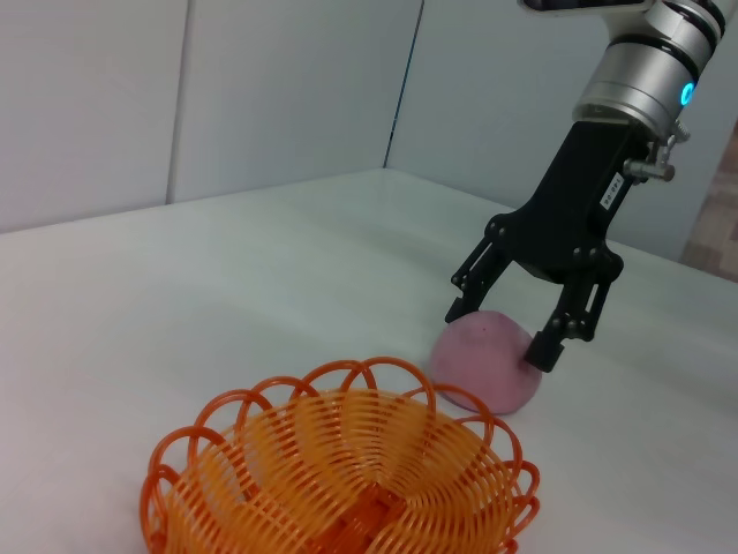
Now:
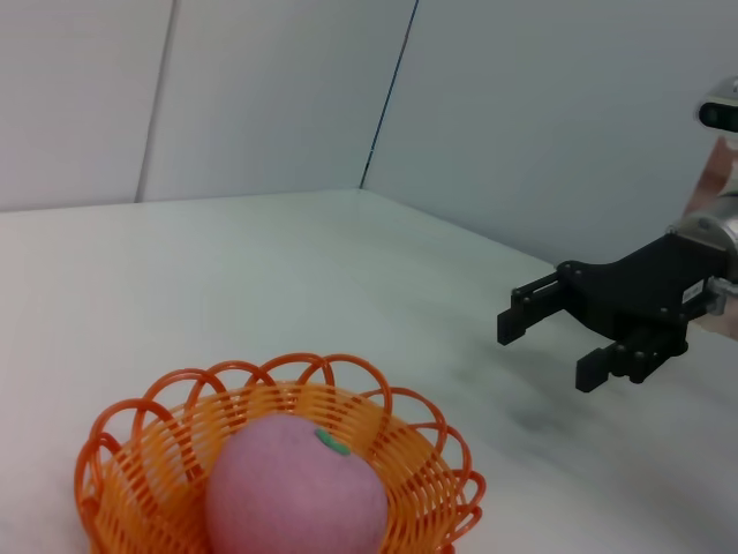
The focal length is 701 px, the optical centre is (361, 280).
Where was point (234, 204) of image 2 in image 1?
[260, 198]
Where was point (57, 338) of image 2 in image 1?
[104, 360]
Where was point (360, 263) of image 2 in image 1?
[390, 248]
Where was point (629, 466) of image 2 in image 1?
[678, 438]
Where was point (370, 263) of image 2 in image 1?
[401, 247]
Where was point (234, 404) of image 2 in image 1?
[281, 419]
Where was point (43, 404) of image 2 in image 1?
[98, 430]
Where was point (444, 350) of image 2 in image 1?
hidden
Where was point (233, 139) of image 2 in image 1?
[253, 133]
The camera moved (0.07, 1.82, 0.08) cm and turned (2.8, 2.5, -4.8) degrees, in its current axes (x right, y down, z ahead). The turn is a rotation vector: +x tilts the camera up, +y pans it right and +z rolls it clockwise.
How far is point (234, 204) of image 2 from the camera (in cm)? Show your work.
Match in image 1: (260, 198)
Lens distortion: small
With the camera's turn undone = (260, 198) rotated by (-2.8, -2.5, 4.8) degrees = (235, 223)
Disparity in y = 223 − 204 = 19 px
Pixels from centre = 223 − 280 = -57 px
Depth = (focal length × move down − pixels from centre × move ahead) ÷ disparity = (701 × 1.82 − (-57) × 0.08) ÷ 19 = (1275.82 − (-4.56)) ÷ 19 = 1280.38 ÷ 19 = 67.4 cm
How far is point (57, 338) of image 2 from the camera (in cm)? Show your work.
Match in image 1: (104, 360)
Lens distortion: small
With the camera's turn undone = (104, 360) rotated by (-2.8, -2.5, 4.8) degrees = (60, 373)
Disparity in y = 373 − 338 = 35 px
Pixels from centre = 373 − 280 = 93 px
Depth = (focal length × move down − pixels from centre × move ahead) ÷ disparity = (701 × 1.82 − 93 × 0.08) ÷ 35 = (1275.82 − 7.44) ÷ 35 = 1268.38 ÷ 35 = 36.2 cm
